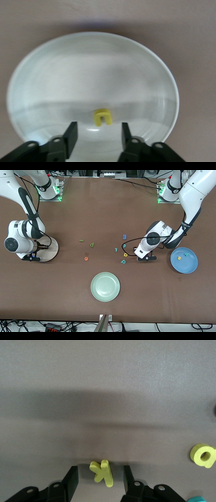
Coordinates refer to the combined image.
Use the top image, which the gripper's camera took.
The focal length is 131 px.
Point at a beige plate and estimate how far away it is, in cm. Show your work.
Position in the image: (51, 84)
Opposite edges: (7, 96), (178, 96)
Size in pixels = 178 - 7 = 171 px
Actual size: about 18.9 cm
Distance = focal length * actual size / size in pixels = 131 * 18.9 / 171 = 14.5 cm
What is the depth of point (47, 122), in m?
0.182
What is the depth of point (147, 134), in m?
0.185
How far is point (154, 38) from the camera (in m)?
0.145
